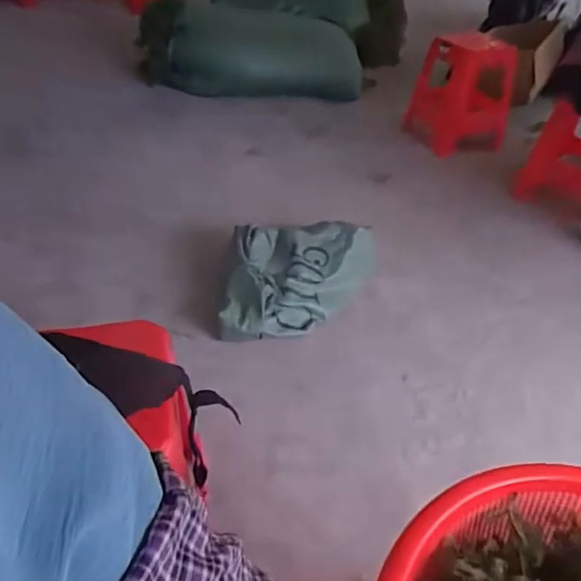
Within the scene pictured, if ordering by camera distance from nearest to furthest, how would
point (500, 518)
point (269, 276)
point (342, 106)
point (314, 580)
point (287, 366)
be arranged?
point (500, 518)
point (314, 580)
point (287, 366)
point (269, 276)
point (342, 106)

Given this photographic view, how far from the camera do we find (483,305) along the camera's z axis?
5.583 ft

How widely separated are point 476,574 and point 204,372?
0.955m

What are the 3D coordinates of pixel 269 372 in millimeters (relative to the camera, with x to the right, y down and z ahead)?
(-55, 210, 1399)

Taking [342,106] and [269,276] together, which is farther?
[342,106]

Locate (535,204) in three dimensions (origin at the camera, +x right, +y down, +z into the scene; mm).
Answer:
(905, -317, 2020)

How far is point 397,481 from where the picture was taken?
3.956ft

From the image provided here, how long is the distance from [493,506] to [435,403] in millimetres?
848

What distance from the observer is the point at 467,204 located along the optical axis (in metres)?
2.098

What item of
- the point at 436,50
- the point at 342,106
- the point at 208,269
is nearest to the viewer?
the point at 208,269

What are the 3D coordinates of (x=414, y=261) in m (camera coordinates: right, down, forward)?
(0.408, -0.096, 1.797)

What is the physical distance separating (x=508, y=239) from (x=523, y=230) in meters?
0.078

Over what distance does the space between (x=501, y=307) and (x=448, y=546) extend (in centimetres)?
127.2

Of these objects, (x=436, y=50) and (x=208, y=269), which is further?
(x=436, y=50)

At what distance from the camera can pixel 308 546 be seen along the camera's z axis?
3.564 ft

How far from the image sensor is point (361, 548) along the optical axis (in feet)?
3.557

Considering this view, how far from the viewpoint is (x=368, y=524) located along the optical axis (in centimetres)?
111.9

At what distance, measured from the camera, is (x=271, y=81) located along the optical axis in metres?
2.768

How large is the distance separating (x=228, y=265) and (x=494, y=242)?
945mm

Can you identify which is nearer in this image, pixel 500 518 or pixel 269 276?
pixel 500 518

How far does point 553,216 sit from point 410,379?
966 mm

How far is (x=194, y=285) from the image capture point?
1.758 meters

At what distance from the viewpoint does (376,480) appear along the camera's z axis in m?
1.202
